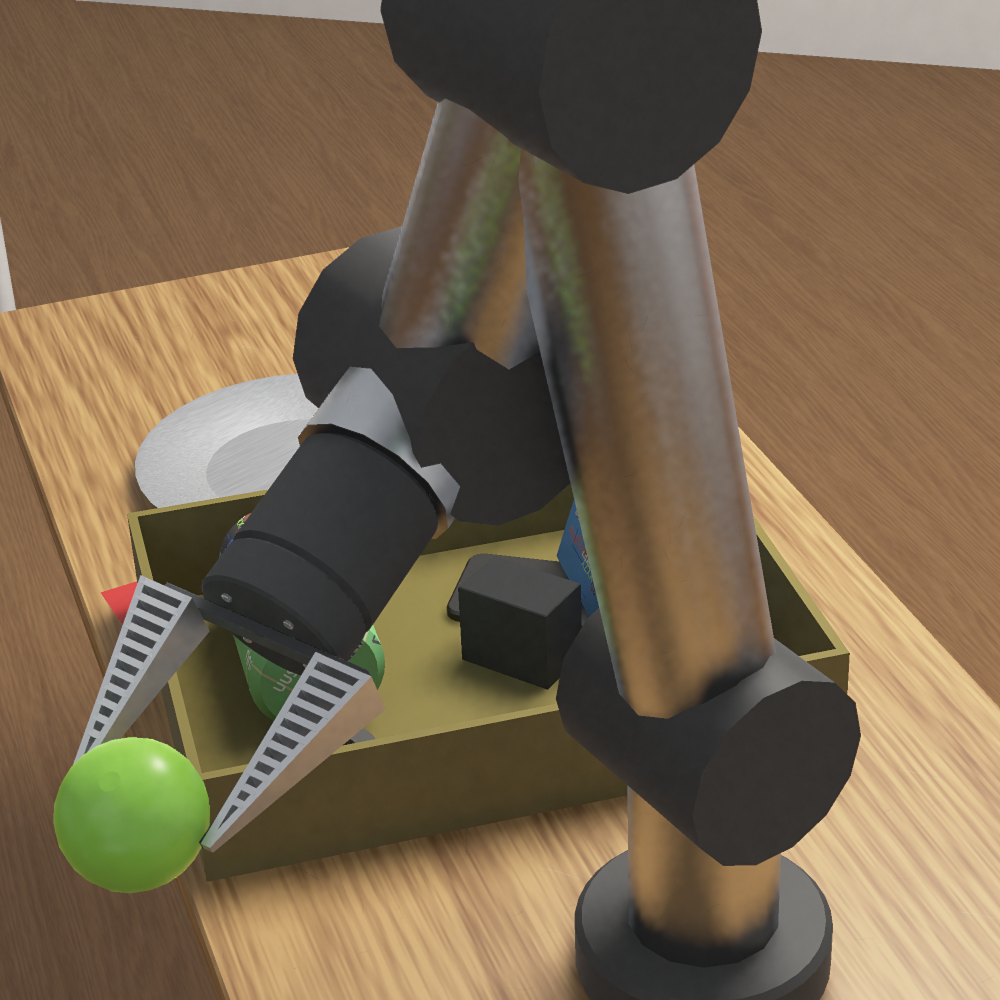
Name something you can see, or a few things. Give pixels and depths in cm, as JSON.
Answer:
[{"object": "box", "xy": [518, 620], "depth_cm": 142.6}]

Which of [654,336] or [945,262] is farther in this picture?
[945,262]

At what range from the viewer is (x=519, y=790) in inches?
52.34

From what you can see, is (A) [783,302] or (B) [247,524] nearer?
(B) [247,524]

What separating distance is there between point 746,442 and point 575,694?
60.0 centimetres

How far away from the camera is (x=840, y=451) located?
288.6 centimetres

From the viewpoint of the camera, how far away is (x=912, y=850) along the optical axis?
1302 mm

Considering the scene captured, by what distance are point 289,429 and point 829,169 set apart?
6.859 ft

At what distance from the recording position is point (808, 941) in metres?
1.192

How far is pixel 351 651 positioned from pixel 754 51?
31.8 centimetres

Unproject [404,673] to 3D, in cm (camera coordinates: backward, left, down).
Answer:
(-146.4, 6.3, 11.4)

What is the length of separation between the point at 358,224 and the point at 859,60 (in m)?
1.085

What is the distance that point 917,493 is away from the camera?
2.793m

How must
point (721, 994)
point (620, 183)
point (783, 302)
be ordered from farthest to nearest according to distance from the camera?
point (783, 302) > point (721, 994) > point (620, 183)

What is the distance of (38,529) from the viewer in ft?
9.177

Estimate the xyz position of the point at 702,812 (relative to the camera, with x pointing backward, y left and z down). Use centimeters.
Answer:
(-107.8, -9.8, 15.2)

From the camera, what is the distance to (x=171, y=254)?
346.5 cm

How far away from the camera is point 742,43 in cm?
88.1
